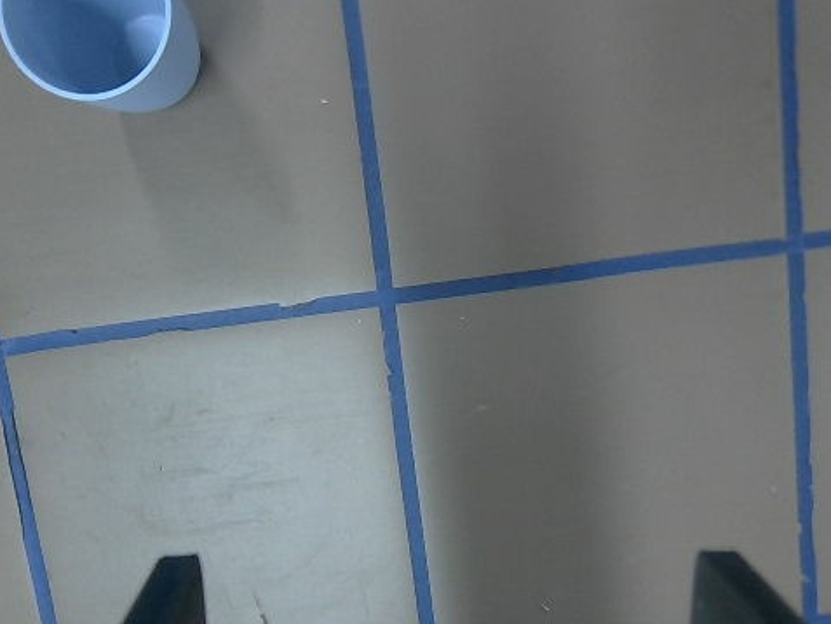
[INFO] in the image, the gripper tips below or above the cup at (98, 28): below
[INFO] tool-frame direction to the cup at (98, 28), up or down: up
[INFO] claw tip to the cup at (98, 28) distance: 40.5 centimeters
